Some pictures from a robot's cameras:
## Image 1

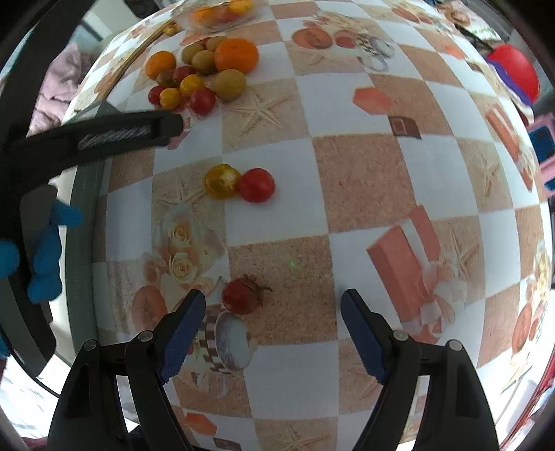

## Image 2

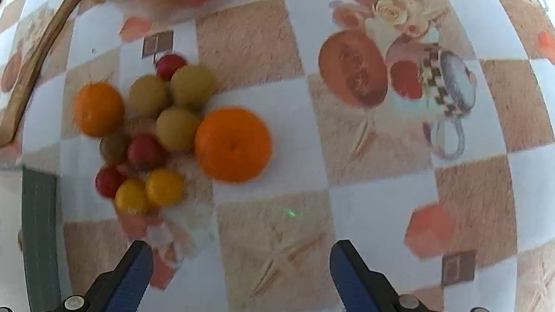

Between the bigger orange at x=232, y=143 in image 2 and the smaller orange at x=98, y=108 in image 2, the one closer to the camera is the bigger orange.
